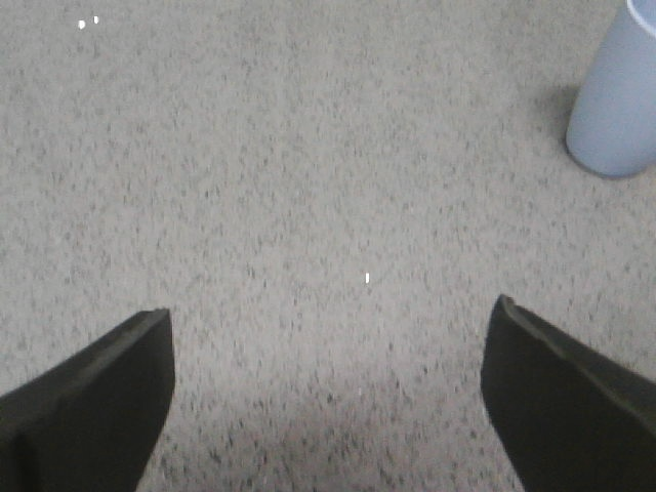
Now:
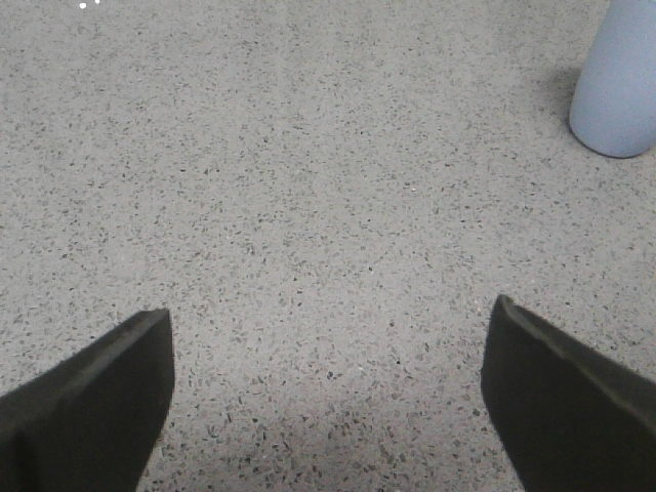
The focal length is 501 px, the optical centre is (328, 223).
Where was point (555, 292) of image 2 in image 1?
[551, 315]
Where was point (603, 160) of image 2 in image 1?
[599, 180]
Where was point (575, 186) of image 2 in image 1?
[572, 206]
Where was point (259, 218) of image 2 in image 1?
[260, 240]
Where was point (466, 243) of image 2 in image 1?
[464, 265]
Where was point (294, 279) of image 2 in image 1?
[294, 302]
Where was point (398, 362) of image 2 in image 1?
[397, 387]
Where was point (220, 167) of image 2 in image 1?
[221, 189]
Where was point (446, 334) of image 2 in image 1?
[445, 358]
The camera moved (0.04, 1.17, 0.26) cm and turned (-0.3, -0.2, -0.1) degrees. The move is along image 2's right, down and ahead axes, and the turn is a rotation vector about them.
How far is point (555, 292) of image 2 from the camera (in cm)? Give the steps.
Match in image 1: (551, 315)
Lens distortion: small
Without the rotation = (551, 315) rotated by (0.3, 0.2, 0.1) degrees = (553, 313)
Disparity in y = 313 - 292 = 21 px
Pixels from centre = 313 - 223 = 90 px
Depth = (focal length · move down - pixels from centre · move ahead) / disparity = (501 · 1.17 - 90 · 0.26) / 21 = (586.17 - 23.4) / 21 = 562.77 / 21 = 26.8 cm
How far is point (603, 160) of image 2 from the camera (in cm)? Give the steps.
Match in image 1: (599, 180)
Lens distortion: small
Without the rotation = (599, 180) rotated by (0.3, 0.2, 0.1) degrees = (601, 178)
Disparity in y = 178 - 160 = 18 px
Pixels from centre = 178 - 223 = -45 px
Depth = (focal length · move down - pixels from centre · move ahead) / disparity = (501 · 1.17 - (-45) · 0.26) / 18 = (586.17 - (-11.7)) / 18 = 597.87 / 18 = 33.2 cm
